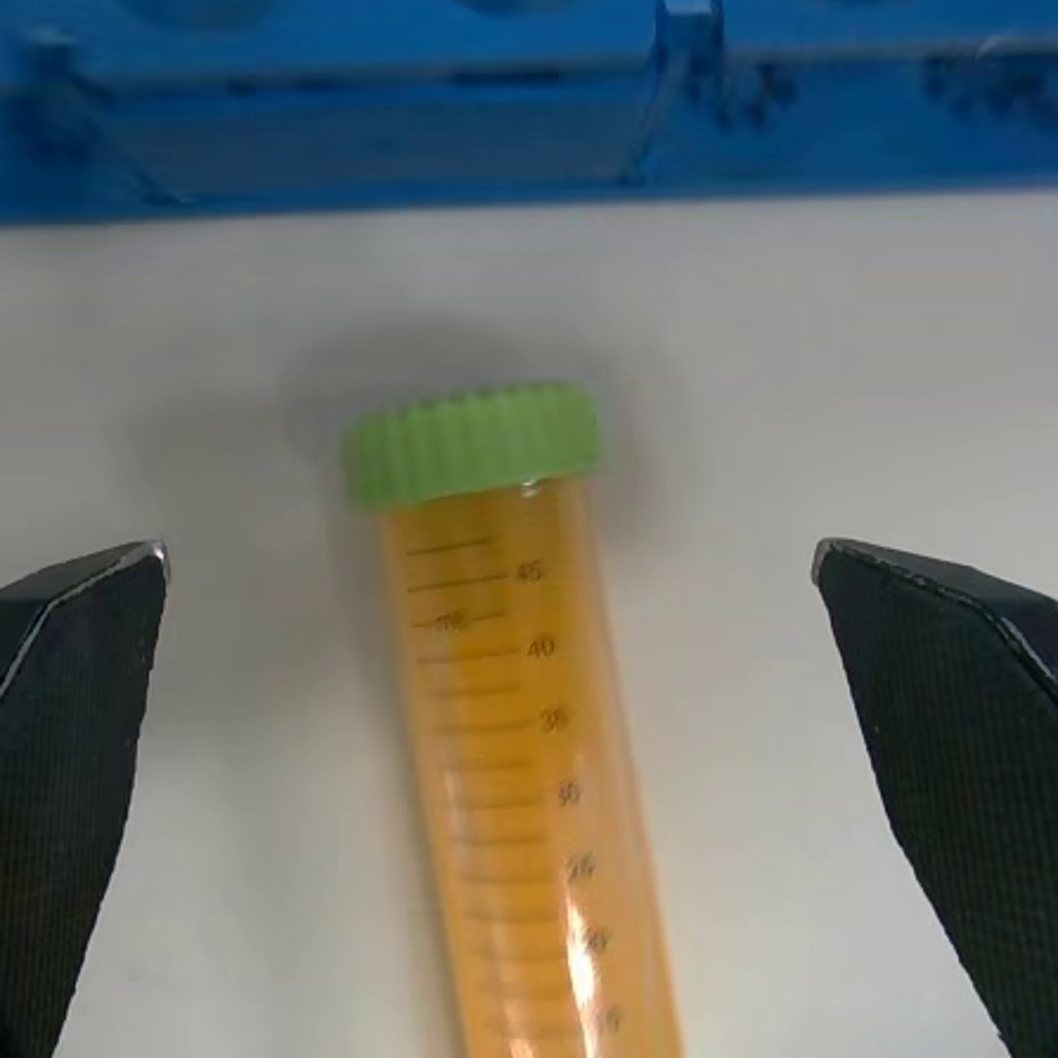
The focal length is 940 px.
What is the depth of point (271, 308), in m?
0.14
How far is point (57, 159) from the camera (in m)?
0.14
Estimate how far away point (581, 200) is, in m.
0.14
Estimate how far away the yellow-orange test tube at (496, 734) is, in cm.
12.4
